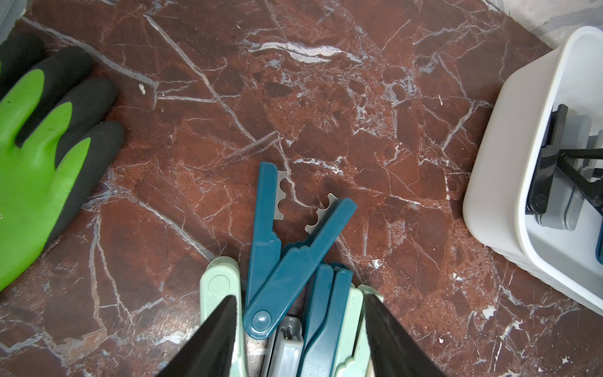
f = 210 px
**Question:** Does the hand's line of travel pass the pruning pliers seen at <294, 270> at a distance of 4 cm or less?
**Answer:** No

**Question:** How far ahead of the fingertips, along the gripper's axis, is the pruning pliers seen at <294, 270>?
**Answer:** Approx. 7.2 cm

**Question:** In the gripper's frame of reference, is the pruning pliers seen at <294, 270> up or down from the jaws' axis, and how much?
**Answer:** Down: 5.6 cm

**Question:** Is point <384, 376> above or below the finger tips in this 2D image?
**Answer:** Below

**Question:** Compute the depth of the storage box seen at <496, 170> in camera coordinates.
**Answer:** Approx. 22.4 cm

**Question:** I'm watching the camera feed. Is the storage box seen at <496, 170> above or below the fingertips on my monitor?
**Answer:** Above

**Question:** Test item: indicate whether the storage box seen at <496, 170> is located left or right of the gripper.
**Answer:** Right

